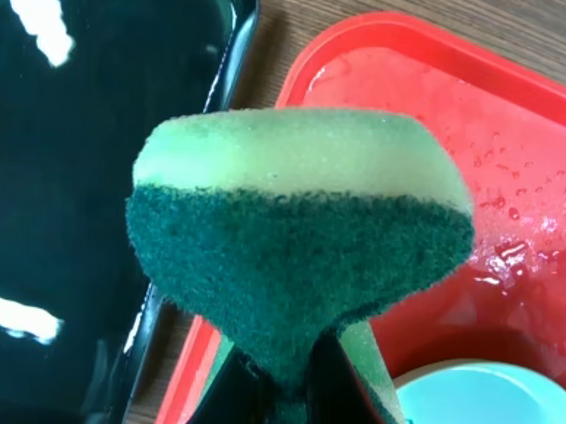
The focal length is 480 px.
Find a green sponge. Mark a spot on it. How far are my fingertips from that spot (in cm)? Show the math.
Where the fingertips would meet: at (286, 346), depth ≈ 9.5 cm
Green sponge: at (300, 205), depth ≈ 6.9 cm
Forward = object depth − fingertip depth = 6.9 − 9.5 = -2.6 cm
Right of the fingertips ≈ 0.2 cm
Down from the fingertips ≈ -3.0 cm
Straight-line distance = √(forward² + right² + down²) = √((-2.6)² + 0.2² + (-3.0)²) = 4.0 cm
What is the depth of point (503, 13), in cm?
23.9
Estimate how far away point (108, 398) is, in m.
0.253
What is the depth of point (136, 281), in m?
0.241
